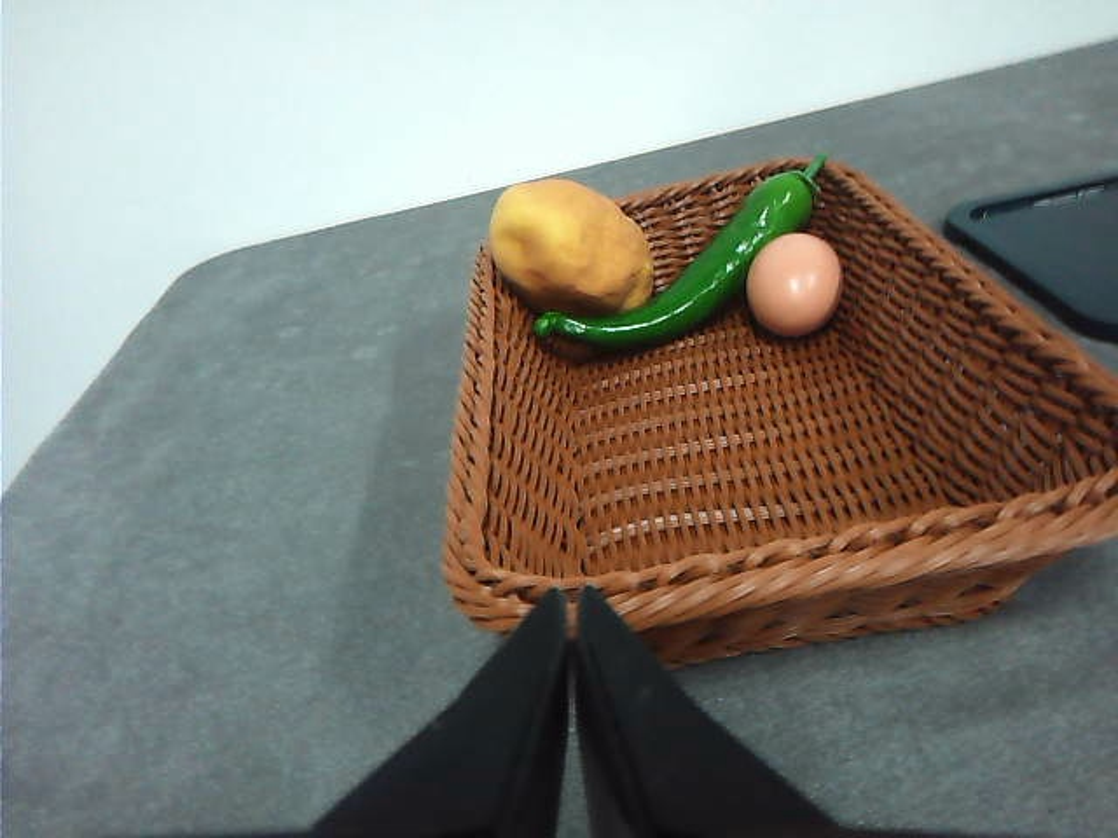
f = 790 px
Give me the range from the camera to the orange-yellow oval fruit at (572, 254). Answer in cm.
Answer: 35.8 centimeters.
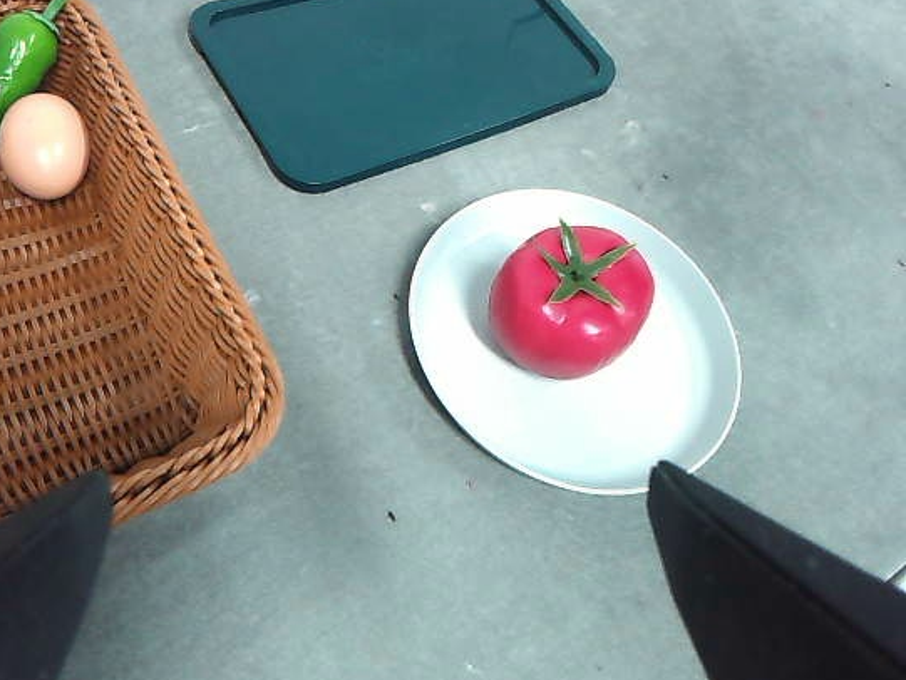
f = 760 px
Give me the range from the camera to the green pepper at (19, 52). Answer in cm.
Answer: 38.8 centimeters.
